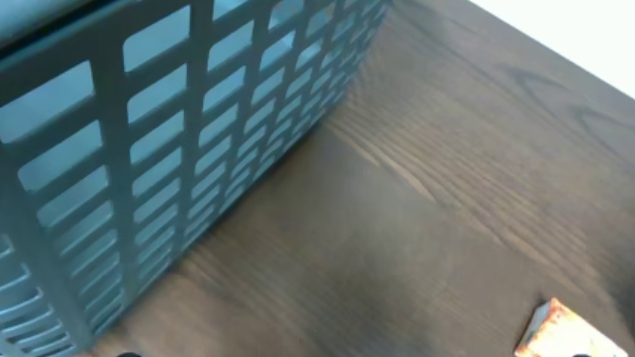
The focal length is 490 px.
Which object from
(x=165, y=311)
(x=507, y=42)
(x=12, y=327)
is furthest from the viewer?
(x=507, y=42)

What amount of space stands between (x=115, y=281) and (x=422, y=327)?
8.61 inches

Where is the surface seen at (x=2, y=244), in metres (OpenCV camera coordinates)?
(-0.097, 0.021, 0.155)

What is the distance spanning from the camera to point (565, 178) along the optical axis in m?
0.486

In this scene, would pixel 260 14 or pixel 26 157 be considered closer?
pixel 26 157

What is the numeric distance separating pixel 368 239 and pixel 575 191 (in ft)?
0.794

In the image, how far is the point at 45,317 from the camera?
0.211 meters

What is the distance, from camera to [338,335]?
341 mm

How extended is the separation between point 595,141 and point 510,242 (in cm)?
20.5

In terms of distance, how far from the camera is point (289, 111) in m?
0.313

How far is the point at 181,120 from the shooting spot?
0.671ft

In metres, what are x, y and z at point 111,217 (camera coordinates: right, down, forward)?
(-0.080, 0.015, 0.194)

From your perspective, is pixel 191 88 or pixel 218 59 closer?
pixel 191 88

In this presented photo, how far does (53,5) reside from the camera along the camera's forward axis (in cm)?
8.4

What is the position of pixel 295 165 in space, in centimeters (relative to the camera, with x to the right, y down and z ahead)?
(-1.8, -1.1, 41.9)

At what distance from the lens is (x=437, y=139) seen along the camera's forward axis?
1.558 feet

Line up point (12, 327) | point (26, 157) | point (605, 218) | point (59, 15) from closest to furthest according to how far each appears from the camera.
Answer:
point (59, 15)
point (26, 157)
point (12, 327)
point (605, 218)

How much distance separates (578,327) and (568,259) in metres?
0.091

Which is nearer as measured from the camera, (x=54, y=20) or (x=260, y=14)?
(x=54, y=20)

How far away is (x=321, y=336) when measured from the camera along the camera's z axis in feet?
1.109

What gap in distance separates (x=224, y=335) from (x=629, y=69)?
568 millimetres

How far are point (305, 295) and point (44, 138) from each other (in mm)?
251

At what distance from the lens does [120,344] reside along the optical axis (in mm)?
308
